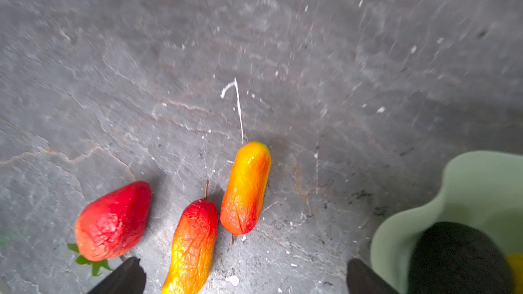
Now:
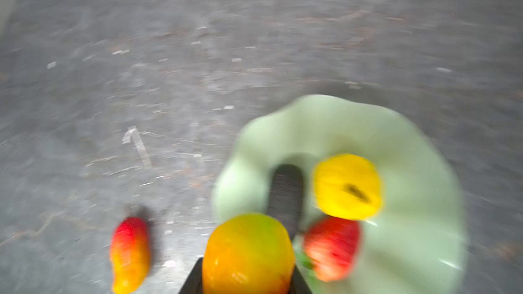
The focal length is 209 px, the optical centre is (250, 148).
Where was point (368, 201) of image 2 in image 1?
out of view
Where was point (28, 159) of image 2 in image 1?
[87, 64]
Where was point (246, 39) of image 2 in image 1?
[435, 26]
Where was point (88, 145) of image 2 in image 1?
[169, 79]
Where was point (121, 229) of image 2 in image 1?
[192, 213]
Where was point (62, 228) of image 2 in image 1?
[104, 169]
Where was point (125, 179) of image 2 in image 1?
[205, 143]
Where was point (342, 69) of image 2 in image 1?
out of view
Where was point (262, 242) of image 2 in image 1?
moved
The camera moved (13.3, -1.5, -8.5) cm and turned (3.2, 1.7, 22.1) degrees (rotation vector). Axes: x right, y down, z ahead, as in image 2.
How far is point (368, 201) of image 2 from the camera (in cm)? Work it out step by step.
Same point in image 1: out of view, so can't triangulate
Depth by eye ≈ 19.8 cm
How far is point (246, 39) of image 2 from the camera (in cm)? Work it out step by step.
Same point in image 1: (435, 26)
Lens distortion: small, but non-square pixels can throw off triangulation
Depth by eye ≈ 31.1 cm
